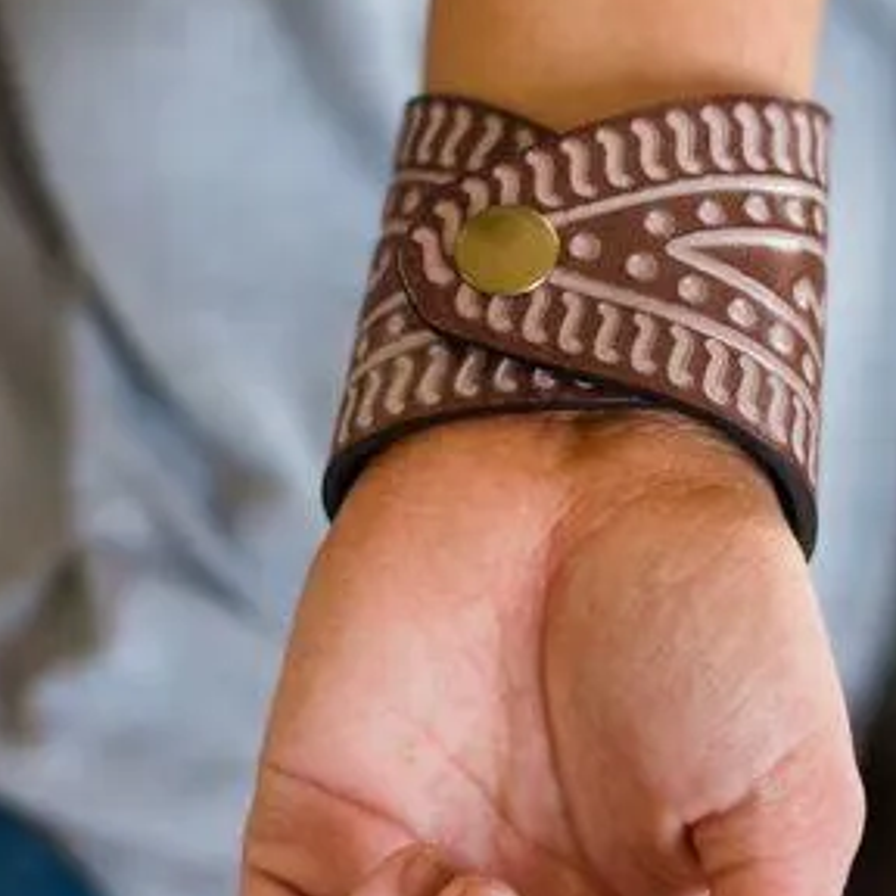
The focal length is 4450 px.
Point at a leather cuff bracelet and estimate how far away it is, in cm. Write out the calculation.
Location: (598, 281)
Endpoints: (368, 300), (822, 262)
Apparent span = √((822 − 368)² + (300 − 262)²) = 456 px
True span ≈ 6.2 cm
Depth = focal length × true span ÷ apparent span = 4450 × 6.2 ÷ 456 = 60.5 cm
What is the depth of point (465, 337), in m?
0.600
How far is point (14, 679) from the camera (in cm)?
73.8
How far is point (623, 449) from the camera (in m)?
0.601
